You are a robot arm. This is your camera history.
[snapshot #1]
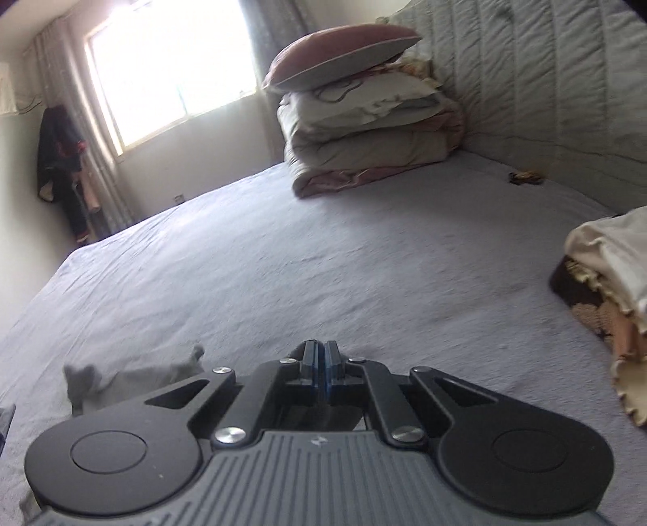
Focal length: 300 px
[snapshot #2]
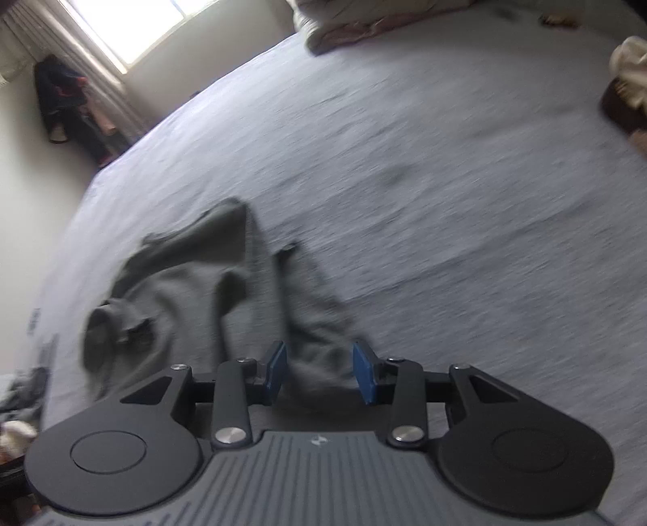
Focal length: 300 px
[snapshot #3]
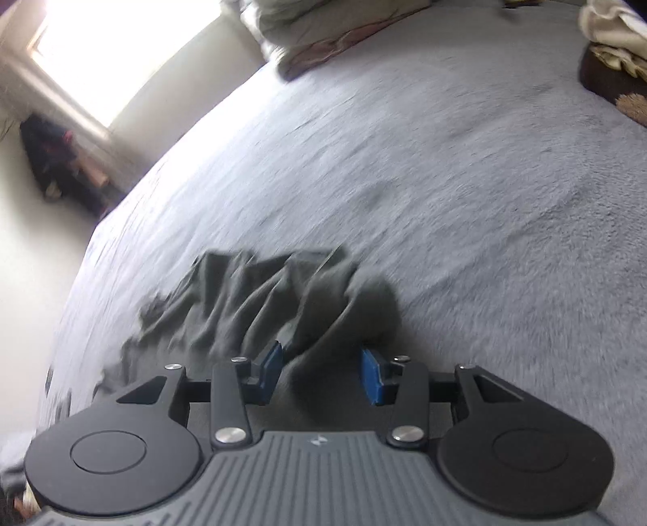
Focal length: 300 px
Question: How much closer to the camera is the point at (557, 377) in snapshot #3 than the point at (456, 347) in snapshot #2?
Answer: 5.4 centimeters

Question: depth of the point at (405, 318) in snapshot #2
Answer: approx. 18.4 centimeters

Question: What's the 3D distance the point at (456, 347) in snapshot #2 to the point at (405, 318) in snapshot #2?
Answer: approx. 3.8 centimeters

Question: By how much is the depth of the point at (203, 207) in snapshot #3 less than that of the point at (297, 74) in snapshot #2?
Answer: 10.3 centimeters

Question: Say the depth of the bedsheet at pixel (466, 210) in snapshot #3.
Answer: approx. 18.5 centimeters

